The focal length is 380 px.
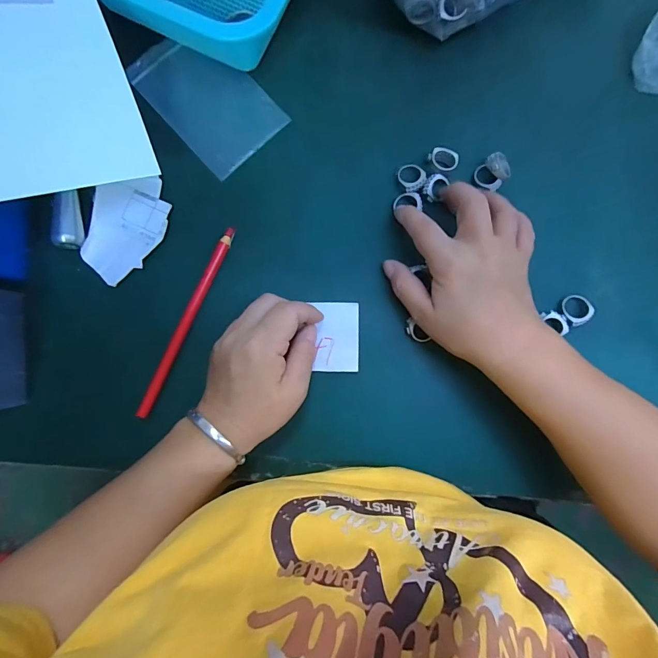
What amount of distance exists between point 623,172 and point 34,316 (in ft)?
1.70

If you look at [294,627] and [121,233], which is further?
[121,233]

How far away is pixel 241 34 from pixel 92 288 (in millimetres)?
222

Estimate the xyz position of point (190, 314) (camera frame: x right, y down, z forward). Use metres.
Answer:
(-0.111, -0.012, 0.302)

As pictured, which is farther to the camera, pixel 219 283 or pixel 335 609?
pixel 219 283

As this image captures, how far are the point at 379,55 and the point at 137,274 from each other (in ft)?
0.91

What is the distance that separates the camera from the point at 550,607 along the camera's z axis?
0.547 feet

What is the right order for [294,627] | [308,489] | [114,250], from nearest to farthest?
[294,627] < [308,489] < [114,250]

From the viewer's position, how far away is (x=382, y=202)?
327mm

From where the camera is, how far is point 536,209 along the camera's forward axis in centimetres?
32.4

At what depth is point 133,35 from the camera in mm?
315

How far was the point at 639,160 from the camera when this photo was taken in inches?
13.40

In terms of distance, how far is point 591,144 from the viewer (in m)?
0.34

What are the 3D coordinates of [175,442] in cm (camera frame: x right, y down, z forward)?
(-10.6, 7.8, 26.1)

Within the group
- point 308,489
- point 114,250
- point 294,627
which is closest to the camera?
point 294,627

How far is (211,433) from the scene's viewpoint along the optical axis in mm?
256

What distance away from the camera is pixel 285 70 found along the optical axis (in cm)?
32.0

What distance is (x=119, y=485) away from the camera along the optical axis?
258 millimetres

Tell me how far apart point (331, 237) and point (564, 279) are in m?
0.20

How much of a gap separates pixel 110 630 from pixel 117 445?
0.20 meters

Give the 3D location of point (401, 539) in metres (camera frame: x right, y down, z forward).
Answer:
(0.036, 0.106, 0.191)

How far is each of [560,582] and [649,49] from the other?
0.41 meters

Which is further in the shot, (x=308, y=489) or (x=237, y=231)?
(x=237, y=231)
